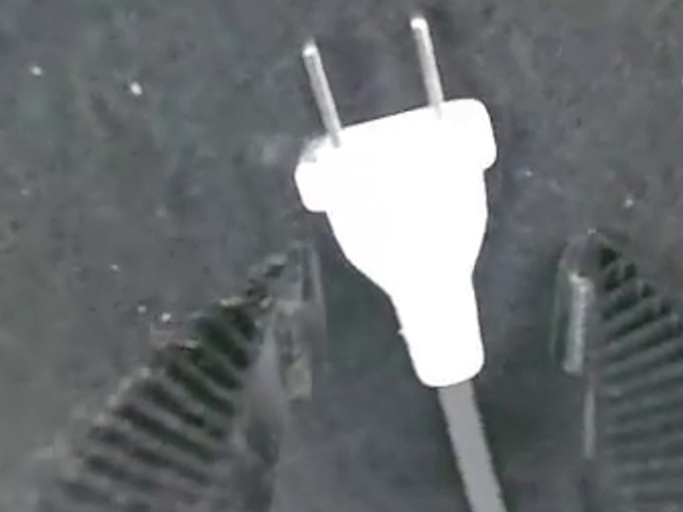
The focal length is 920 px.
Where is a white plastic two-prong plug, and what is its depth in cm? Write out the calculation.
Position in the image: (398, 183)
Opposite edges: (301, 194), (486, 205)
Size in pixels = √((486 − 301)² + (205 − 194)²) = 185 px
Real size ≈ 2.4 cm
Depth = focal length × real size ÷ size in pixels = 920 × 2.4 ÷ 185 = 11.9 cm
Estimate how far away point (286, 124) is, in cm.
11.7
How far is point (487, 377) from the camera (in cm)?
13.4
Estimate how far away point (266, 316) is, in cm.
11.1
